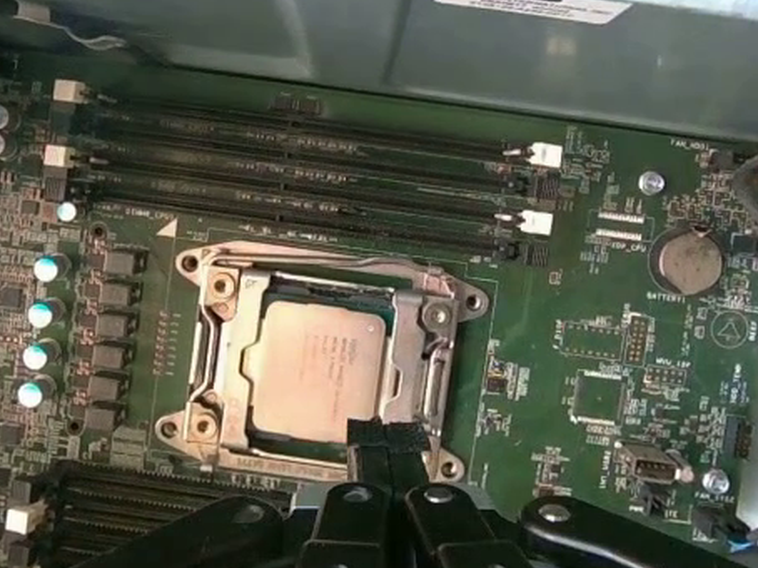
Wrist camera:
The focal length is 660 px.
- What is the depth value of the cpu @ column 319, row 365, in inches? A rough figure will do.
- 8 inches
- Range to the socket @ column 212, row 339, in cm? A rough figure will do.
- 22 centimetres
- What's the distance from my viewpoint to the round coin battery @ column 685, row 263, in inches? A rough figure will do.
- 8 inches
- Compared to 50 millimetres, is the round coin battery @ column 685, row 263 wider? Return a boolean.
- false
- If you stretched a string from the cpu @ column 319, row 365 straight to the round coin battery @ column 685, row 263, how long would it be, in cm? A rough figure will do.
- 12 centimetres
